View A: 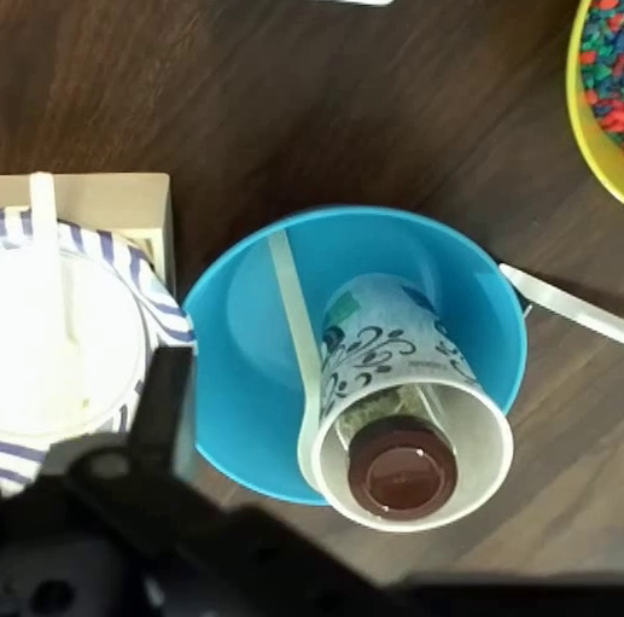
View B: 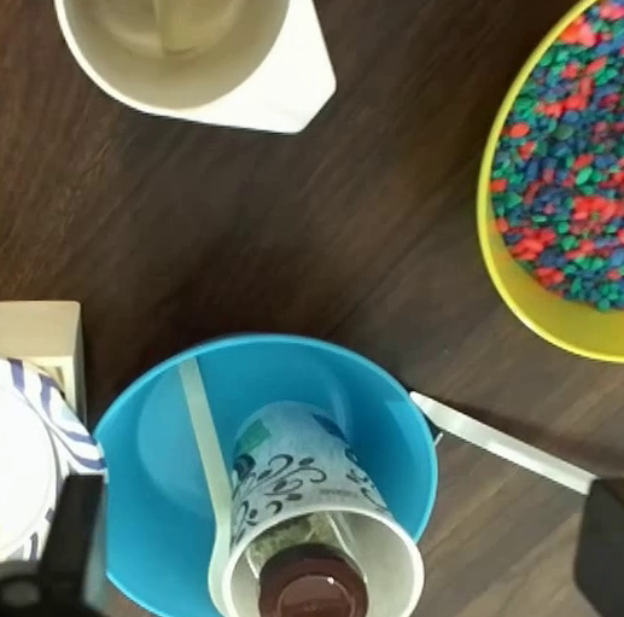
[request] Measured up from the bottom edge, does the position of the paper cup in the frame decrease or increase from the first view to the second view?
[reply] decrease
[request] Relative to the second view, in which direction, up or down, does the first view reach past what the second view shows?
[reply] down
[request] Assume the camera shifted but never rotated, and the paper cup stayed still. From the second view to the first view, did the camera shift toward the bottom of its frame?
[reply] yes
